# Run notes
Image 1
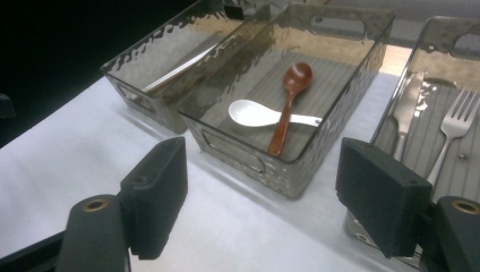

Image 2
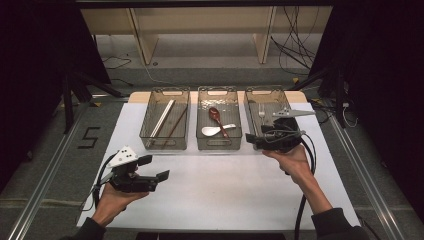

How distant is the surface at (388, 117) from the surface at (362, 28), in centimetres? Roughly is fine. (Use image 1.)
roughly 14 centimeters
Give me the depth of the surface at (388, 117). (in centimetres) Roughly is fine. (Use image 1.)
roughly 30 centimeters
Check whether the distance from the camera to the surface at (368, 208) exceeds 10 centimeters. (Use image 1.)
nope
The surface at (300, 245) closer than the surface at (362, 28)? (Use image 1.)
yep
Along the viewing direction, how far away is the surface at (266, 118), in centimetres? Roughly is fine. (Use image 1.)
roughly 32 centimeters
